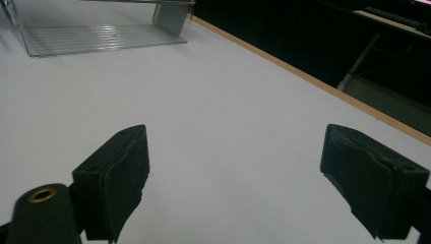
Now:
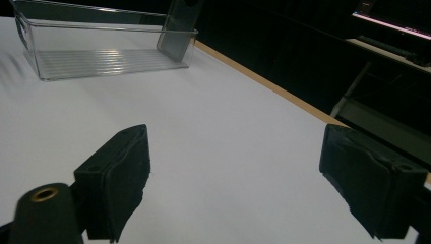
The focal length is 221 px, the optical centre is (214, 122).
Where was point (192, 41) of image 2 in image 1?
[189, 16]
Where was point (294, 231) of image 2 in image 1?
[302, 204]
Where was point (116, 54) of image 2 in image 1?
[110, 29]
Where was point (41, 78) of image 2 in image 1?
[30, 55]
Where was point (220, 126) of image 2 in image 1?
[222, 101]
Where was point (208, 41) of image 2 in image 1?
[208, 19]
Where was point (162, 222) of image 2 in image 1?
[164, 198]
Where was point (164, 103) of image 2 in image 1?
[162, 79]
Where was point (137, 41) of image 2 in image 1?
[131, 13]
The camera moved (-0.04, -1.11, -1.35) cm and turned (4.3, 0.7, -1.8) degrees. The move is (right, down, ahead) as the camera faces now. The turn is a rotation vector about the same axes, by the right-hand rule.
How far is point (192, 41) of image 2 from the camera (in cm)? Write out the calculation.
Same point in image 1: (189, 16)
Lens distortion: small
Without the rotation = (189, 16) rotated by (-4.3, -0.7, 1.8) degrees = (190, 35)
Shift in y = 35 - 41 = -6 px, too small to triangulate
Depth by eye ~ 41.7 cm
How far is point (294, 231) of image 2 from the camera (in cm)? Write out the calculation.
Same point in image 1: (302, 204)
Lens distortion: small
Without the rotation = (302, 204) rotated by (-4.3, -0.7, 1.8) degrees = (299, 226)
Shift in x = 299 - 294 = 5 px, too small to triangulate
Depth by eye ~ 20.9 cm
